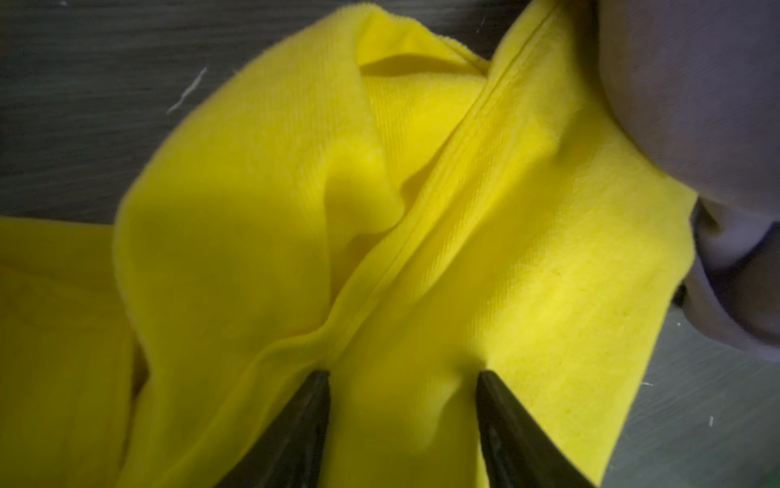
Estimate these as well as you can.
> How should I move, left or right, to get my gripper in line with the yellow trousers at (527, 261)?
right
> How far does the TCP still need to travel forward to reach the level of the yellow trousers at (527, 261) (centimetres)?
1.8 cm
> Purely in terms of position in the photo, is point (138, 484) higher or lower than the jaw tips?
lower
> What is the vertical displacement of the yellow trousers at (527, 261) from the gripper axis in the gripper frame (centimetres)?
up by 3.8 cm
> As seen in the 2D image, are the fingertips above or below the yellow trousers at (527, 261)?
below
